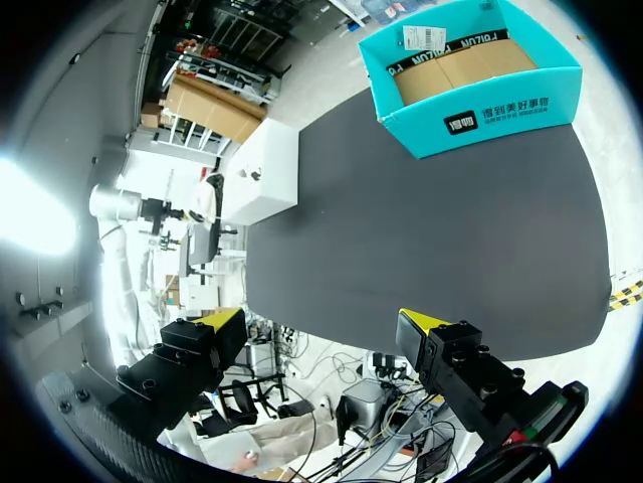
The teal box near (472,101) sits 8.1 inches from the camera.
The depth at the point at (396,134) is 12.7 inches.
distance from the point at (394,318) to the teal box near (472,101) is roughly 16.7 inches
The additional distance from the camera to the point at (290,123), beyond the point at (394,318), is 77.2 inches.
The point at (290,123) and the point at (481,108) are 100.6 inches apart.
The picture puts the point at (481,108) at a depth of 8.3 inches.
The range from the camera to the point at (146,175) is 132.2 inches.
